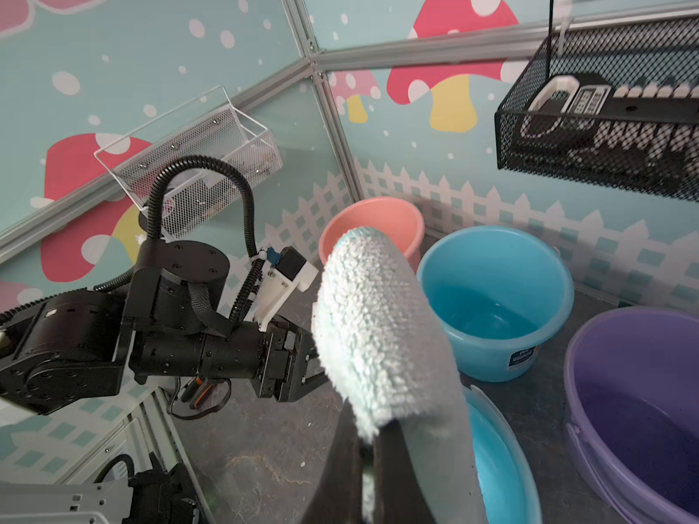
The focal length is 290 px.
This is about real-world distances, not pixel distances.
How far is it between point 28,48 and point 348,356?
0.667 metres

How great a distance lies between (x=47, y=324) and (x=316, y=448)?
445 millimetres

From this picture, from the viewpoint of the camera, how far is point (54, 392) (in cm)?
24.1

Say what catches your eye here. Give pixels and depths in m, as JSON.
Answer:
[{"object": "cloth", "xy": [378, 326], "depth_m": 0.087}]

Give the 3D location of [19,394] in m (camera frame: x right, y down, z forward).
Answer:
(-0.246, 0.093, 0.235)

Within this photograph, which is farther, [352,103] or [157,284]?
[352,103]

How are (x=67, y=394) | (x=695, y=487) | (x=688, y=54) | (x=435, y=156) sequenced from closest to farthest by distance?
1. (x=67, y=394)
2. (x=688, y=54)
3. (x=695, y=487)
4. (x=435, y=156)

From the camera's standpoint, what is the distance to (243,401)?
2.144 feet

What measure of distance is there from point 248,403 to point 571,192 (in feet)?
2.480

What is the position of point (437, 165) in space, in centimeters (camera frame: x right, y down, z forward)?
(21.5, -22.0, 70.0)

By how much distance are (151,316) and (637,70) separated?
0.592 metres

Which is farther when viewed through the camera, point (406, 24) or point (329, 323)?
point (406, 24)

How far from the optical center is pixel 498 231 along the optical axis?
1.660ft

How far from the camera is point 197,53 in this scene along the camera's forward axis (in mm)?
584

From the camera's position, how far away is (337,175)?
0.929m

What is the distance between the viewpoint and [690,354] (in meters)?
0.351

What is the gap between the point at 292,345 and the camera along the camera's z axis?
1.066 ft

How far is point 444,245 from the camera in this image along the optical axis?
52.8 cm
